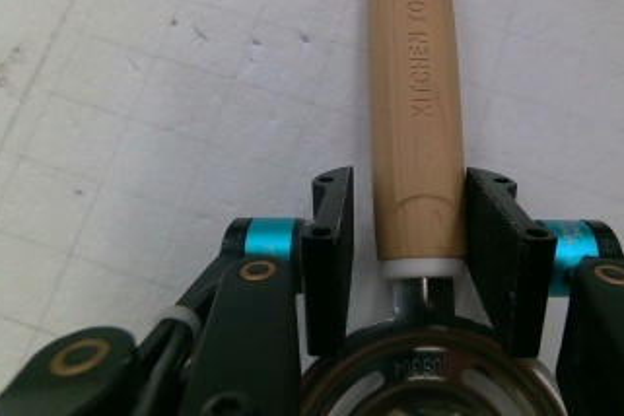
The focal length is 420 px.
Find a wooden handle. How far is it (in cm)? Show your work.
Location: (413, 55)
Endpoints: (372, 105), (459, 102)
Size in the image = √((459 - 372)² + (105 - 102)²) = 87 px
Real size ≈ 2.0 cm
Depth = focal length · real size / size in the image = 420 · 2.0 / 87 = 9.7 cm
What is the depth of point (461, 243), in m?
0.09
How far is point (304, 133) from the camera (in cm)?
11.8
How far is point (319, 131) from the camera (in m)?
0.12
